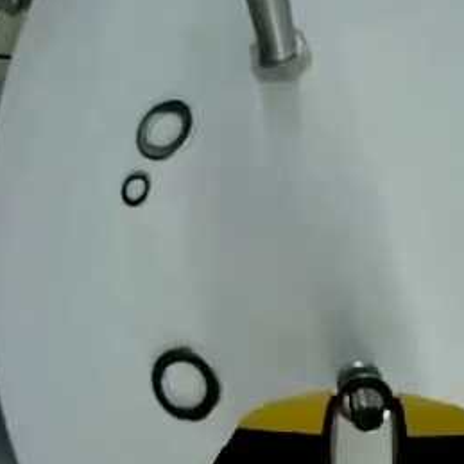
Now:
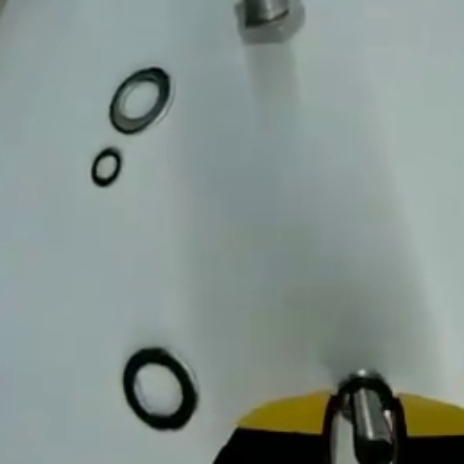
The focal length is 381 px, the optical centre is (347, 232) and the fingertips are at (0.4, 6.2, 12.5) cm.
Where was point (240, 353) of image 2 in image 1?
[257, 353]
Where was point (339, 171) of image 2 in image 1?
[342, 196]
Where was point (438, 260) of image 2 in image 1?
[428, 274]
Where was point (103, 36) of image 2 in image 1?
[124, 66]
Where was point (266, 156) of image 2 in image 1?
[278, 184]
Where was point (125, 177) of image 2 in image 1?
[152, 199]
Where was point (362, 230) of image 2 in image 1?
[362, 248]
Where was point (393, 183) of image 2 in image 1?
[389, 206]
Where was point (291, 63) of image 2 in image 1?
[300, 99]
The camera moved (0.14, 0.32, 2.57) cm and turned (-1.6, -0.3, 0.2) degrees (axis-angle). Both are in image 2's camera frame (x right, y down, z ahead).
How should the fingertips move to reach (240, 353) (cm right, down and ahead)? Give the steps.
In image 1: (257, 353)
Lens distortion: significant, but it mostly cancels in the depth
With the camera's turn undone = (257, 353) rotated by (1.6, 0.3, -0.2) degrees = (260, 342)
Parallax in x = 260 − 240 = 20 px
Pixels from centre = 260 − 347 = -87 px
Depth = (focal length × move right − pixels from centre × move ahead) ÷ parallax = (381 × 0.14 − (-87) × 2.57) ÷ 20 = (53.34 − (-223.59)) ÷ 20 = 276.93 ÷ 20 = 13.8 cm
Right of the camera ≈ -4.1 cm
Down from the camera ≈ 4.7 cm
From the fingertips = (right, down, depth) − fingertips = (-4.1, 4.7, 13.8) − (0.4, 6.2, 12.5) = (-4.5, -1.5, 1.3) cm
Between the fingers? maybe
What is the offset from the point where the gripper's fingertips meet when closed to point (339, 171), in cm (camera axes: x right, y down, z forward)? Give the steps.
In image 1: (342, 196)
Lens distortion: too large to triangulate
Estimated depth ≈ 14.6 cm
Right of the camera = (x − centre x) × depth ÷ focal length = (339 − 347) × 14.6 ÷ 381 = -0.3 cm
Down from the camera = (y − centre y) × depth ÷ focal length = (171 − 232) × 14.6 ÷ 381 = -2.3 cm
From the fingertips = (right, down, depth) − fingertips = (-0.3, -2.3, 14.6) − (0.4, 6.2, 12.5) = (-0.7, -8.5, 2.1) cm
Between the fingers? no
